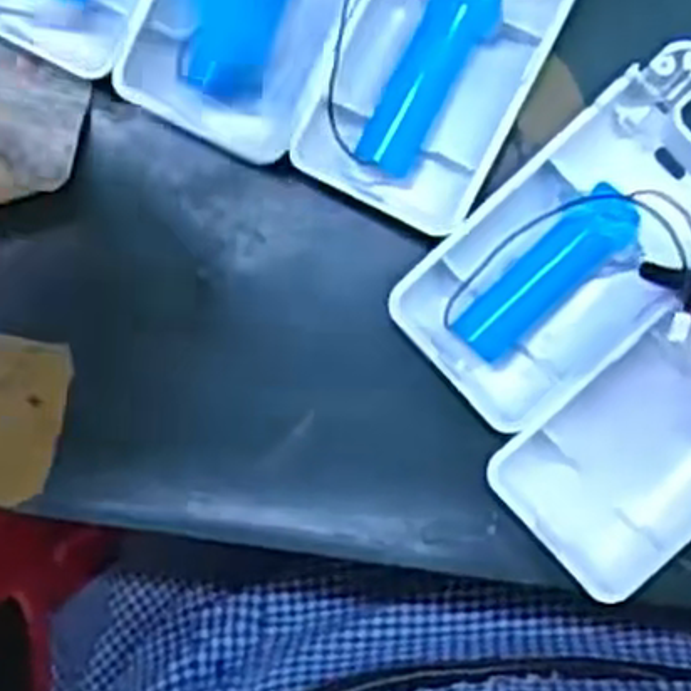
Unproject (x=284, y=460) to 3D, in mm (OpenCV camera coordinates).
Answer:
(-15, 28, 289)

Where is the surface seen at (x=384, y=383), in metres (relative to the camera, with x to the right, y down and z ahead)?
(0.010, 0.009, 0.288)

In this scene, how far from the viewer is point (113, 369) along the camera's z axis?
29.2 centimetres

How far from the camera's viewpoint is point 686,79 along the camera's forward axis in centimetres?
27.1

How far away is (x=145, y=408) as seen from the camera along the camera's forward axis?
29.2 centimetres

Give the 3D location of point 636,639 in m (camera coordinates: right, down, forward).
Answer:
(0.097, 0.098, 0.384)

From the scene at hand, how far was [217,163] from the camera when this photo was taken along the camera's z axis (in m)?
0.29

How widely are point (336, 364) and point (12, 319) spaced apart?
81 mm

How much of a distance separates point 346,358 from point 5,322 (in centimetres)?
8.5

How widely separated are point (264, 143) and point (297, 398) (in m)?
0.06

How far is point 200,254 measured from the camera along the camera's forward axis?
0.951 ft

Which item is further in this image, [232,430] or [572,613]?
[572,613]

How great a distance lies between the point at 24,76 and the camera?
0.29m

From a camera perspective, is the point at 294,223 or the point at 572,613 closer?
the point at 294,223

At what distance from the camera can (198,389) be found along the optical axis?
0.29 metres

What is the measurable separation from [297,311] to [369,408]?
0.097 feet

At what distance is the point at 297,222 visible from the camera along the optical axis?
289mm

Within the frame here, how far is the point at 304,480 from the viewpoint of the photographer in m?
0.29

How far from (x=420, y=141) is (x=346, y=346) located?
5.2 cm

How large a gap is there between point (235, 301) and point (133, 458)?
0.05 metres
